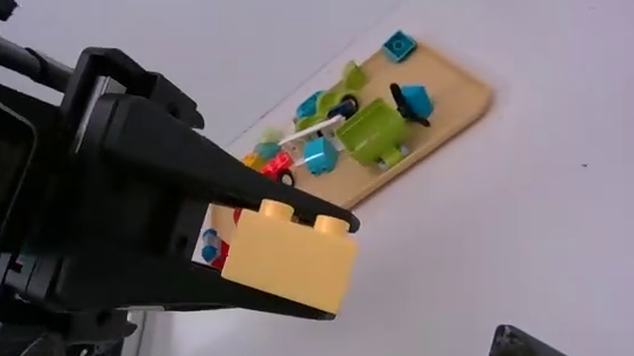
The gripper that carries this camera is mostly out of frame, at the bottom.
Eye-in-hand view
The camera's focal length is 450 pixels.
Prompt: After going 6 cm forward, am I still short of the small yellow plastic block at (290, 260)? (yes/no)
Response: no

